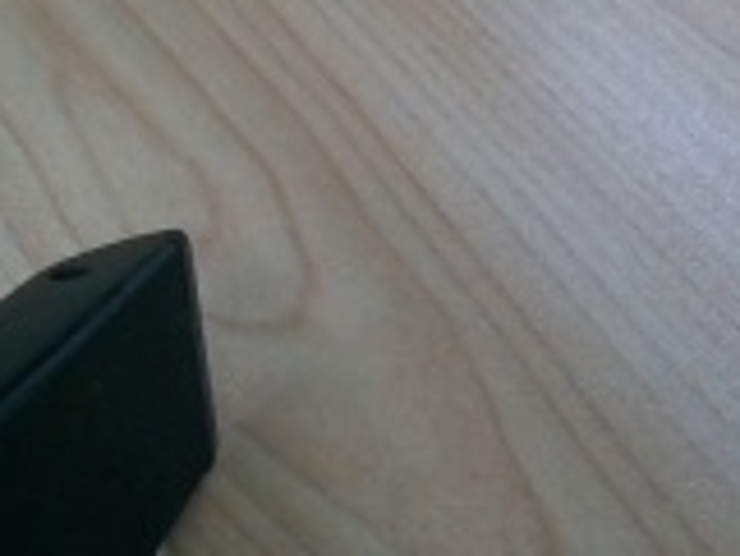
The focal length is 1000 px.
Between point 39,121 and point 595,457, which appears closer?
point 595,457

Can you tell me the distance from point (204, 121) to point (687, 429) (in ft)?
0.21

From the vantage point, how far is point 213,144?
0.12 m

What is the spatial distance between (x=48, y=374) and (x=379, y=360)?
0.135ft

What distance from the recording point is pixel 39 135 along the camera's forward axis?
12.2 centimetres

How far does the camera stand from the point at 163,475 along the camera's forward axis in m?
0.08

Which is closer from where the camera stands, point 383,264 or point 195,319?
point 195,319

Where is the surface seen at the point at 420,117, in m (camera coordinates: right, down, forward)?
(0.006, -0.018, 0.114)

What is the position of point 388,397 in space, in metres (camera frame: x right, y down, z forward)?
(0.002, 0.012, 0.102)

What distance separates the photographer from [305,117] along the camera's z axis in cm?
11.6

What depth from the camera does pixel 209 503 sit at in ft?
0.33

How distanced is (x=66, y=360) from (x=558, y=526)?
0.05m

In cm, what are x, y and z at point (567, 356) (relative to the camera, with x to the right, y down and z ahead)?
(2.0, 0.8, 9.9)

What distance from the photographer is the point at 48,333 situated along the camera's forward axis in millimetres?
71

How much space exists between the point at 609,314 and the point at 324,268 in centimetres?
3.0

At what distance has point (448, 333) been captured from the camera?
0.338 ft

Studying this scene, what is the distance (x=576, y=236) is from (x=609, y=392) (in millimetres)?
17

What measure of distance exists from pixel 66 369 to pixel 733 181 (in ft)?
0.22

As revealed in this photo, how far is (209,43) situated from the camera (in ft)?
0.40

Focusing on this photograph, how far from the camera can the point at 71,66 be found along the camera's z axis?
0.12m
